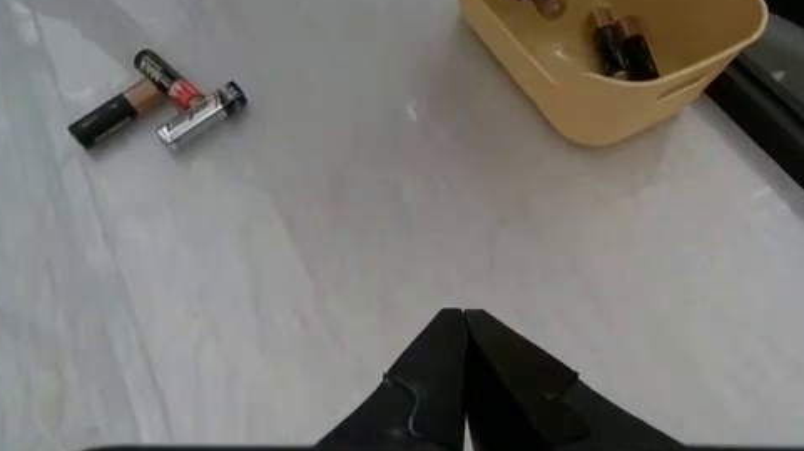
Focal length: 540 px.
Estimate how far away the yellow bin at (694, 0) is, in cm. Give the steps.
Actual size ~ 12.9 cm
Edge pixels: (480, 37), (740, 50)
Size in pixels = sqrt((740 - 480)**2 + (50 - 37)**2) = 260 px
Distance from the camera = focal length * actual size / size in pixels = 540 * 12.9 / 260 = 26.8 cm
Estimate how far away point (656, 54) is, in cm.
30.9
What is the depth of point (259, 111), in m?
0.297
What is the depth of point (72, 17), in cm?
33.1
